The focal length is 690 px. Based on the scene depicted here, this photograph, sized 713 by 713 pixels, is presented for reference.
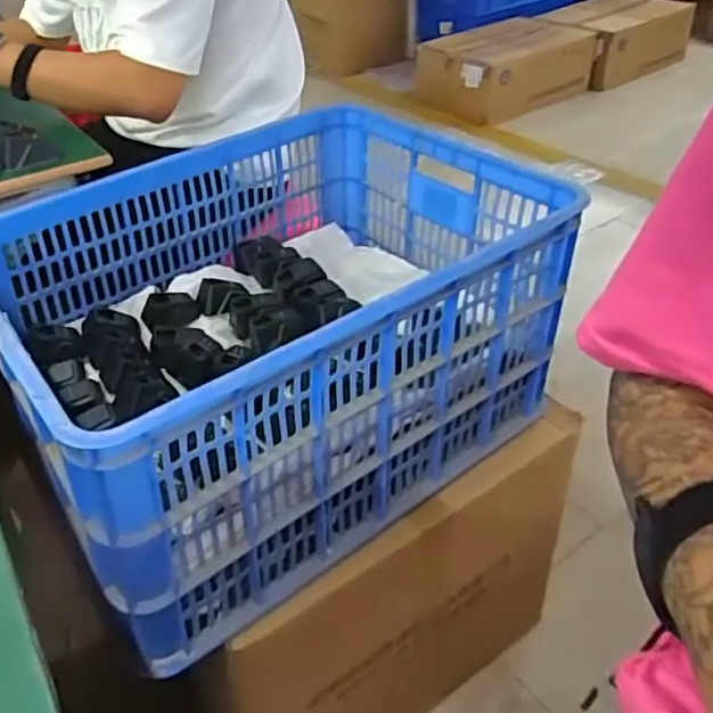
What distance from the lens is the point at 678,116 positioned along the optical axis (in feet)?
7.428

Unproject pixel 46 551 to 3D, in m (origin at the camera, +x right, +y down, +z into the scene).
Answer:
(-0.477, 0.293, 1.065)

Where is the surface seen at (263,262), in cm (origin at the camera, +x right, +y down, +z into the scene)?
(-12.3, -12.5, 89.2)

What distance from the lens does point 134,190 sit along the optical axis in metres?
0.795

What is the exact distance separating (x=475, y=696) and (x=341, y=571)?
0.413m

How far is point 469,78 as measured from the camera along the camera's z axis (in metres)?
2.249

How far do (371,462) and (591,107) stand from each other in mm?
2074

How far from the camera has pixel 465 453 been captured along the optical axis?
856 mm

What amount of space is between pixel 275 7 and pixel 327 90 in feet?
6.054

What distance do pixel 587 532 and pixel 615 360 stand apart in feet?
2.953

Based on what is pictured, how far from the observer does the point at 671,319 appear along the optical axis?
32.8 cm

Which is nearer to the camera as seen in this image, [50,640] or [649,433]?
[649,433]

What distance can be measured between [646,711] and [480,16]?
8.572 feet

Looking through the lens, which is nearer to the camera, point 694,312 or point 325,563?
point 694,312

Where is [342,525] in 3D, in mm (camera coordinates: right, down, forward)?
(-21, 167, 768)

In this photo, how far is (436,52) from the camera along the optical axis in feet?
7.576

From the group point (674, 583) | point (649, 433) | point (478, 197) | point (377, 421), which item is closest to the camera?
point (674, 583)

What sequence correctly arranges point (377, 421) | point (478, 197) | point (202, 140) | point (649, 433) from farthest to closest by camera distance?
point (202, 140) > point (478, 197) > point (377, 421) > point (649, 433)

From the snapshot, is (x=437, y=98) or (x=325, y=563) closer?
(x=325, y=563)

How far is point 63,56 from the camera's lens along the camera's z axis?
2.515ft

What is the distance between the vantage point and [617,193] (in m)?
1.987

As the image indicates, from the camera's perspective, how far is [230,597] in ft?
2.261

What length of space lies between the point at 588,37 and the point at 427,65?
0.543 metres
